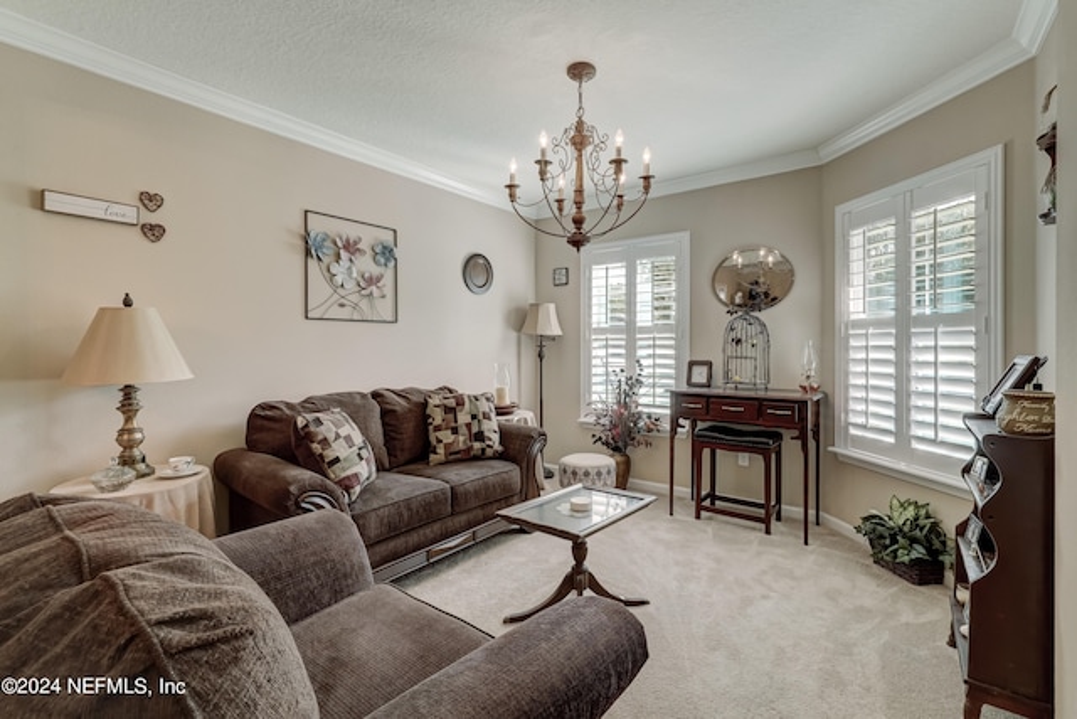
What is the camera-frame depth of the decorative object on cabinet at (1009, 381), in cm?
184.9
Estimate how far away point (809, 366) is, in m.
3.54
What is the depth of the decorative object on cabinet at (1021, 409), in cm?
157.1
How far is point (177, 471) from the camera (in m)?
2.29
